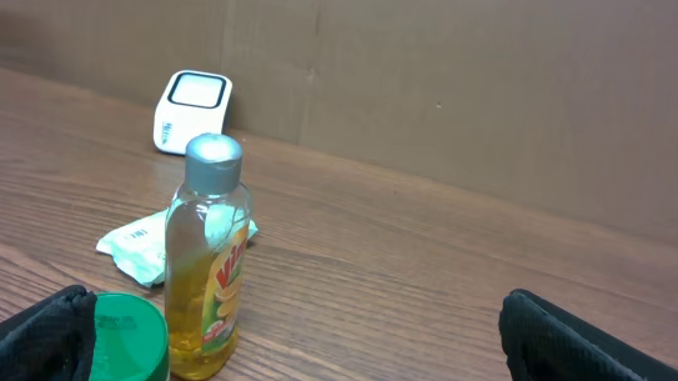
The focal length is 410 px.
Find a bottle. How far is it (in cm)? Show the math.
Pixel: (209, 210)
Opposite edges: (166, 253), (241, 261)
Size in pixels = √((241 − 166)² + (261 − 253)²) = 75 px
Physical size ≈ 4.3 cm
Depth = focal length × physical size / size in pixels = 410 × 4.3 / 75 = 23.5 cm
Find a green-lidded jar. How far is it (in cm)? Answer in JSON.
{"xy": [131, 355], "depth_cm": 18.9}
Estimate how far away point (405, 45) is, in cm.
56.3
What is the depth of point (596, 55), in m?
0.51
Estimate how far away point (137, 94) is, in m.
0.72
